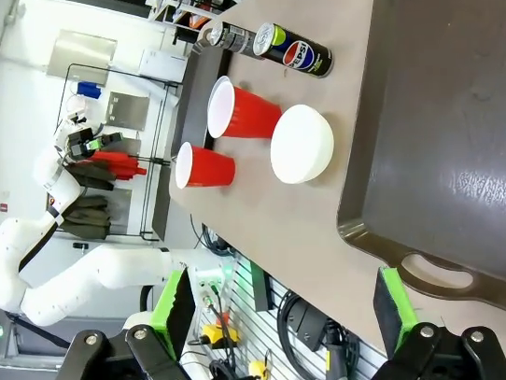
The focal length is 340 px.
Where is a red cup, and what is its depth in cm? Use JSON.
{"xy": [240, 114], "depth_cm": 53.0}
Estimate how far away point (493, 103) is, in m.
0.28
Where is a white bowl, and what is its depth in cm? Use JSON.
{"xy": [302, 145], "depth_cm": 45.1}
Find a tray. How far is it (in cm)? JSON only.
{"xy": [459, 179], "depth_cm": 30.7}
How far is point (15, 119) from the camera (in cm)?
283.1
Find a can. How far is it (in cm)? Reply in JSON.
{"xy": [277, 44], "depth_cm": 43.5}
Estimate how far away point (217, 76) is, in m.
0.87
